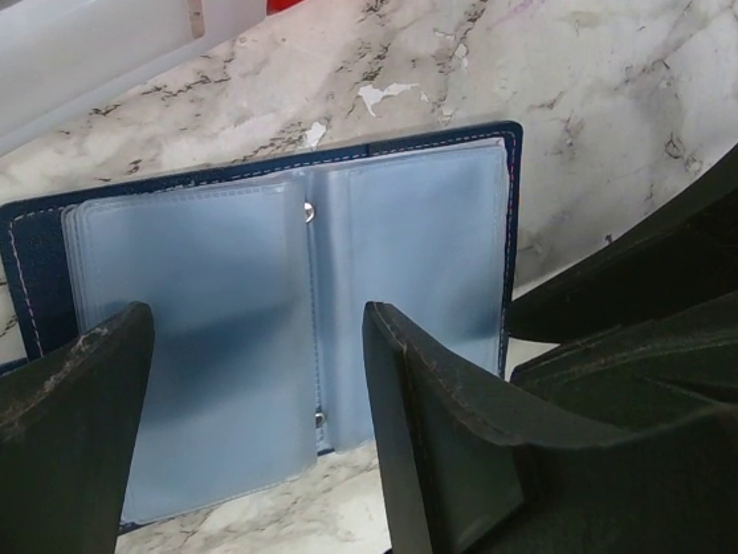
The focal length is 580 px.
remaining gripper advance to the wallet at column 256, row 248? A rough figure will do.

2 cm

